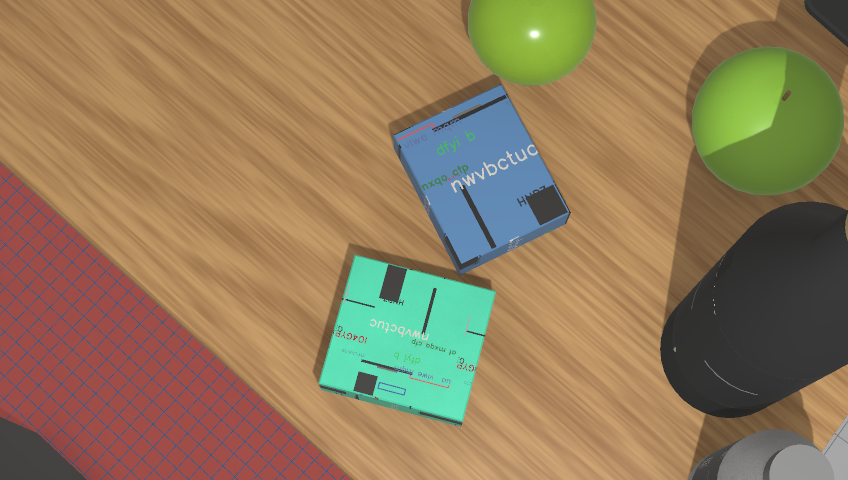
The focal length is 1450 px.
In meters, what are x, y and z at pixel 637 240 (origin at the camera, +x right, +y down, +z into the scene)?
(0.124, 0.000, 0.846)

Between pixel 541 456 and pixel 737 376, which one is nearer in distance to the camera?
pixel 737 376

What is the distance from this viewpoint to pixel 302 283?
83.8 cm

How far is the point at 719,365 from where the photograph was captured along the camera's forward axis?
0.72 meters

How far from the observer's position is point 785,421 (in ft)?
2.69

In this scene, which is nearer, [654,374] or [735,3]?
[654,374]

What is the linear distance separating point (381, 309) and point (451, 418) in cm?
7.2

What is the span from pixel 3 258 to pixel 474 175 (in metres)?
1.08

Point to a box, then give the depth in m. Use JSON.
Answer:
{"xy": [480, 179], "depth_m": 0.826}

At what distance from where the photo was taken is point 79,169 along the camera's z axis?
2.797 feet

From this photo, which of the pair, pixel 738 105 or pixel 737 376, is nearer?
pixel 737 376

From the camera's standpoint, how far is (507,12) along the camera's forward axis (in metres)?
0.81

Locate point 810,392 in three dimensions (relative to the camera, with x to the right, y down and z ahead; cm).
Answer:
(21.9, 8.7, 82.5)

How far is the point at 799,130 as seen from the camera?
2.574 feet

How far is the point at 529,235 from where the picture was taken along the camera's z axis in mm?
827

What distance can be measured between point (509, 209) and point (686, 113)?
0.13 metres

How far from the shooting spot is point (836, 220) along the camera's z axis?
1.890ft

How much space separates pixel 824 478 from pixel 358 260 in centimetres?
28.1
